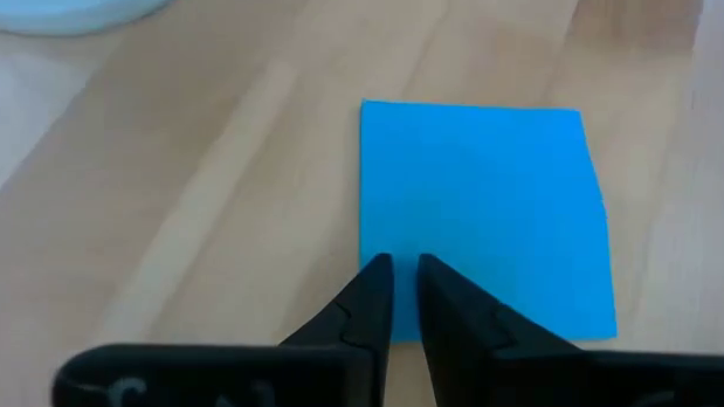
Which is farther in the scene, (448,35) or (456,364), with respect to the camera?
(448,35)

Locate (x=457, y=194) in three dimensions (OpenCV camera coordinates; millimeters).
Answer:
(27, -2, 105)

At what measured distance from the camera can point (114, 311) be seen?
0.318 feet

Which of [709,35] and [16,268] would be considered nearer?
[16,268]

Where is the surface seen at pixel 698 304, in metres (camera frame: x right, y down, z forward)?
(0.097, 0.029, 0.106)

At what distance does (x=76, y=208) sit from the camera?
0.339ft

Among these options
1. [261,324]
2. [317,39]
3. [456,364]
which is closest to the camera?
[456,364]

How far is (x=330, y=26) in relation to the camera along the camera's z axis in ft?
0.407

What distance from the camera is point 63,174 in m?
0.106

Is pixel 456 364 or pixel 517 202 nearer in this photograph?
pixel 456 364

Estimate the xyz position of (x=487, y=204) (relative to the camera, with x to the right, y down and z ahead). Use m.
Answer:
(0.035, 0.000, 0.105)

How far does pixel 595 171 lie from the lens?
11.5cm

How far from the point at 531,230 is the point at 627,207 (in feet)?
0.117

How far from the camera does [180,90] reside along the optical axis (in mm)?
115

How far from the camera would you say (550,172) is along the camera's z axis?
110 millimetres

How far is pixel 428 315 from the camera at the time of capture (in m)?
0.092

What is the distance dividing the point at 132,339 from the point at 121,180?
43 mm

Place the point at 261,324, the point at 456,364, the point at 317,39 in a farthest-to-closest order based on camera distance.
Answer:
1. the point at 317,39
2. the point at 261,324
3. the point at 456,364

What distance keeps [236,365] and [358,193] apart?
7.7cm

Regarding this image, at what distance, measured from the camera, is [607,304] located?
4.06 inches

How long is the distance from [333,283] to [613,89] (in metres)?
0.111

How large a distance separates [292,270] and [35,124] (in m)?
0.085

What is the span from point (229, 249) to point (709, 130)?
0.513 feet
